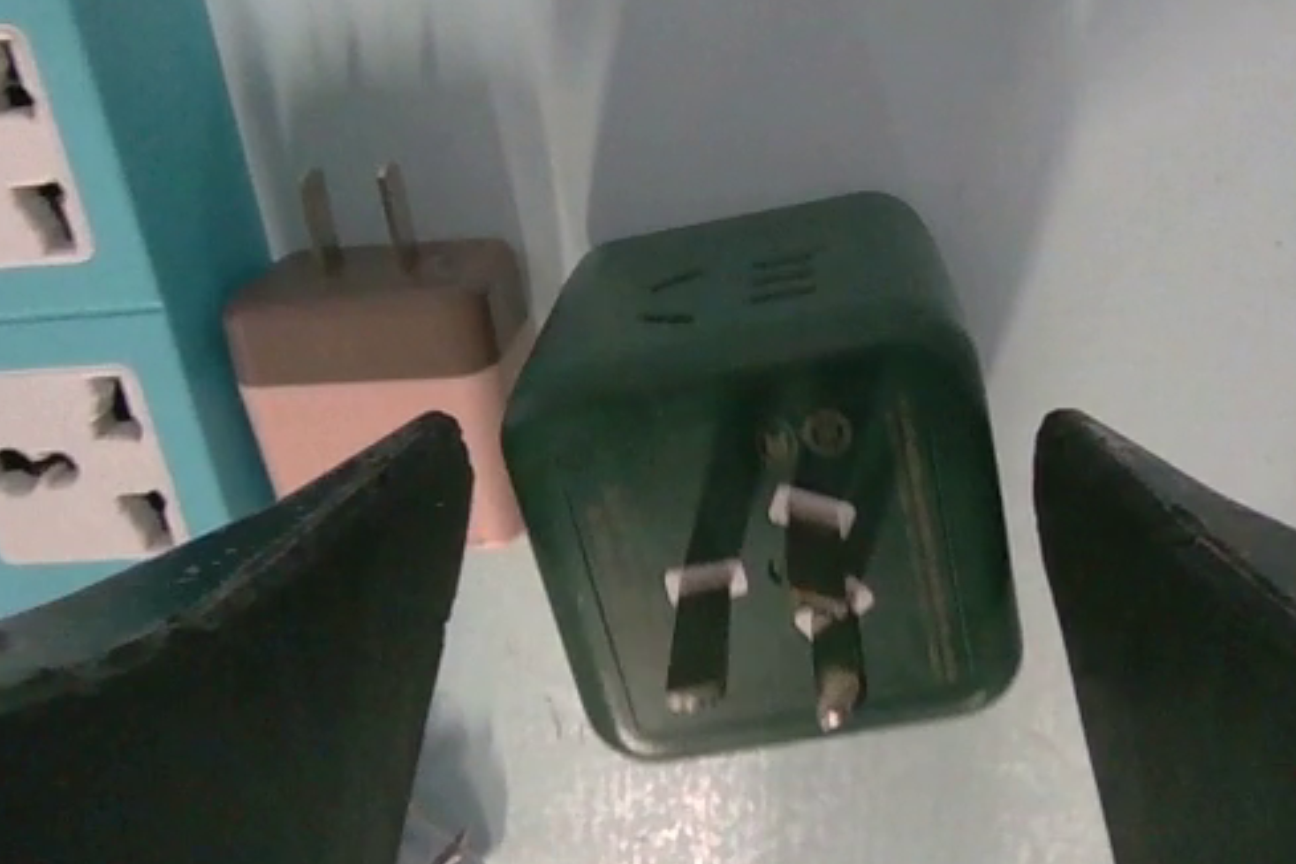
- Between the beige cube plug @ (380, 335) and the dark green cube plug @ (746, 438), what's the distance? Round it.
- 7 cm
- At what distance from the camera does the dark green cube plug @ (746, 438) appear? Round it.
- 13 cm
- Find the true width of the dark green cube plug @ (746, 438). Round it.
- 6 cm
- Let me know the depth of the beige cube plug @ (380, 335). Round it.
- 17 cm
